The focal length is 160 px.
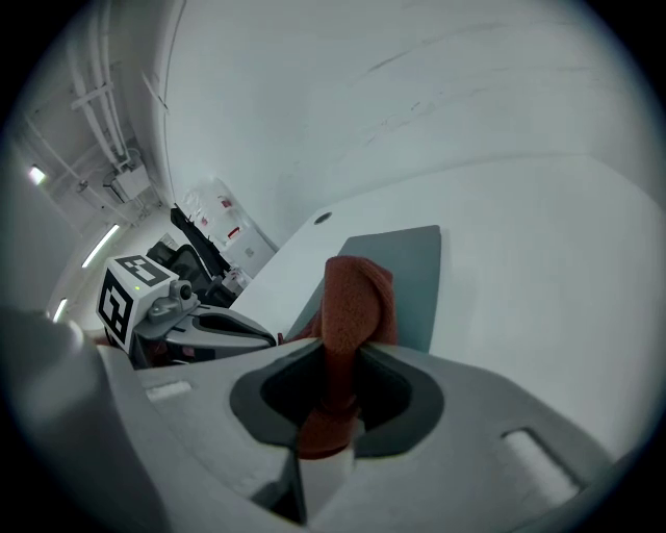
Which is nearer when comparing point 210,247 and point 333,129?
point 333,129

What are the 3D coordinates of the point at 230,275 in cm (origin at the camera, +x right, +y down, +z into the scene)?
(-152.1, 19.4, 210.3)

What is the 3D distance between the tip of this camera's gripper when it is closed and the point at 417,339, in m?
0.082

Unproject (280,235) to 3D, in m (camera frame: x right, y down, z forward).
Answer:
(-0.360, -0.183, 1.047)

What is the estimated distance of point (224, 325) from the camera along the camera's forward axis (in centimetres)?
16.3

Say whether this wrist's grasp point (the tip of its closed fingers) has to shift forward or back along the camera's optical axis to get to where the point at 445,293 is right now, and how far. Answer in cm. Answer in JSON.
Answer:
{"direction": "forward", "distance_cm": 3.5}

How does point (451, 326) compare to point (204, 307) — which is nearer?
point (451, 326)

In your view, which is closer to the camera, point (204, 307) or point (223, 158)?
point (204, 307)

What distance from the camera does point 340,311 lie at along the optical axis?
9.7cm

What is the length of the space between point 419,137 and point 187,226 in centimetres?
255.6

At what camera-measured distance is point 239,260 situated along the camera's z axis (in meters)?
1.102

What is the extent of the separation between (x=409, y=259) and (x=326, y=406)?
0.571 feet

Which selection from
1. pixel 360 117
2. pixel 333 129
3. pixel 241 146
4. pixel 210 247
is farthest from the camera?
pixel 210 247

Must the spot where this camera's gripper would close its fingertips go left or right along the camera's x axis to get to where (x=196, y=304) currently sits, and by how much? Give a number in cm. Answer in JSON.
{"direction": "left", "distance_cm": 16.7}

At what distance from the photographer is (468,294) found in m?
0.126

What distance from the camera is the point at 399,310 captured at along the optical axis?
5.70 inches

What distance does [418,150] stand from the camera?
1.123 ft

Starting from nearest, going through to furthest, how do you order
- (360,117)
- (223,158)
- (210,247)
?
(360,117), (223,158), (210,247)

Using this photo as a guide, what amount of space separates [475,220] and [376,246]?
155 millimetres

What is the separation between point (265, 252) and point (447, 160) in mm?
1280

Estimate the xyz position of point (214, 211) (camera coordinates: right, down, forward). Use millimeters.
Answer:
(-891, -382, 999)

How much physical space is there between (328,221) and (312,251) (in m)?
0.140

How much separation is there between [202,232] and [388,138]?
95.95 inches

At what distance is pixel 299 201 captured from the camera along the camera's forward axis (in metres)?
0.722

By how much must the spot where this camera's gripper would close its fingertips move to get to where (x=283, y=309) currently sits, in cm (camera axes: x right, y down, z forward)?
(-8.3, 3.4, 16.8)

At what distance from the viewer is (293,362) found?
7.1 cm

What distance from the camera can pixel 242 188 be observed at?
88.7cm
